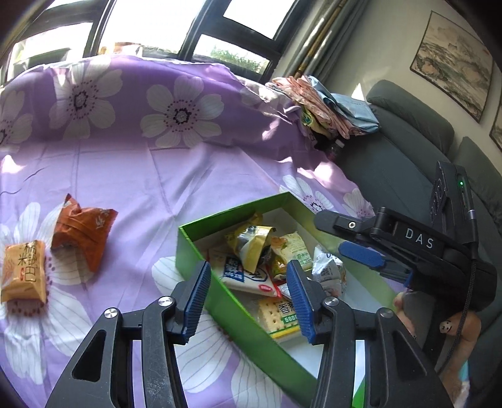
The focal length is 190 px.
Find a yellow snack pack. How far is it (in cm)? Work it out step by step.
Pixel: (250, 241)
Edge pixels: (241, 225), (268, 260)
Span in the image = √((268 - 241)² + (260 - 225)²) = 44 px
Real span ≈ 5.7 cm
Distance from the camera = focal length · real span / span in the image = 190 · 5.7 / 44 = 24.6 cm
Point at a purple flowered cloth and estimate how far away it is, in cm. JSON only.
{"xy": [114, 132], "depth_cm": 35.9}
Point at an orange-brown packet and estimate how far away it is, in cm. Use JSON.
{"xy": [84, 228], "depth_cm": 15.4}
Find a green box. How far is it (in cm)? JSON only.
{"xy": [223, 306], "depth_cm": 15.9}
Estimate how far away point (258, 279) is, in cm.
21.7
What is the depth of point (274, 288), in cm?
21.4
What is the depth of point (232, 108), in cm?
50.5
